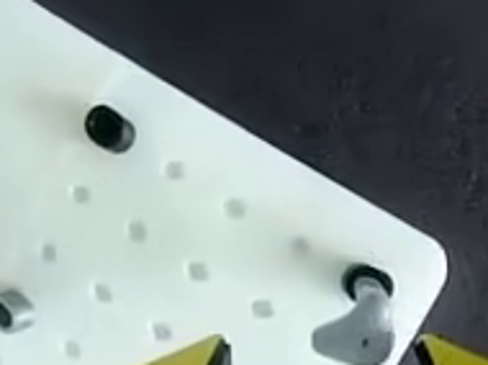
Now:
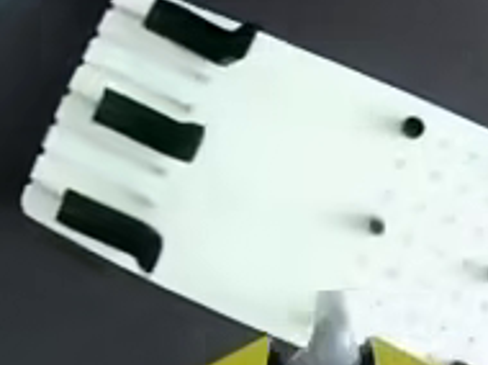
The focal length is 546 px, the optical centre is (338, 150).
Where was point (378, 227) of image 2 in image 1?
[7, 315]
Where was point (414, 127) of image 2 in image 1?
[110, 127]
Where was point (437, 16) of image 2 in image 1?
out of view
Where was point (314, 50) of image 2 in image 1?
out of view
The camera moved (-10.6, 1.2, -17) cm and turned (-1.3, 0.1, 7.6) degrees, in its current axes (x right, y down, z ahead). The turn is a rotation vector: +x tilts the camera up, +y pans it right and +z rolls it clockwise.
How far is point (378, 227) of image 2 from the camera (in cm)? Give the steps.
In image 1: (7, 315)
Lens distortion: too large to triangulate
Depth by eye ≈ 29.9 cm
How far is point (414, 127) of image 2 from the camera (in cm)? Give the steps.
In image 1: (110, 127)
Lens distortion: too large to triangulate
Depth by eye ≈ 31.2 cm
